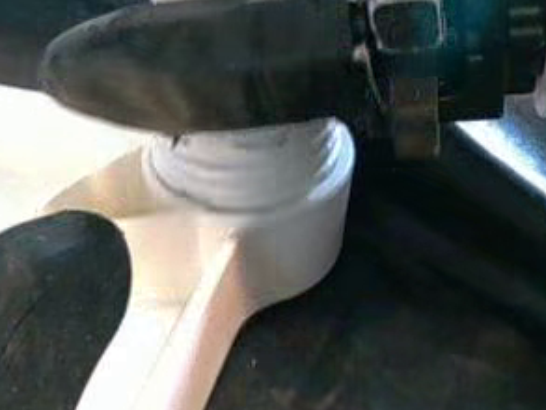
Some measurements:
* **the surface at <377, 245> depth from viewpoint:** 7.8 inches
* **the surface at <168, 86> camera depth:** 5.3 inches
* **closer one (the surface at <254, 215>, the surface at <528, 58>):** the surface at <528, 58>
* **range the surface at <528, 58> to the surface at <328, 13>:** 1.4 inches
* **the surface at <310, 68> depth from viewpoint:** 5.1 inches
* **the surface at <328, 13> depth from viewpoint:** 5.0 inches
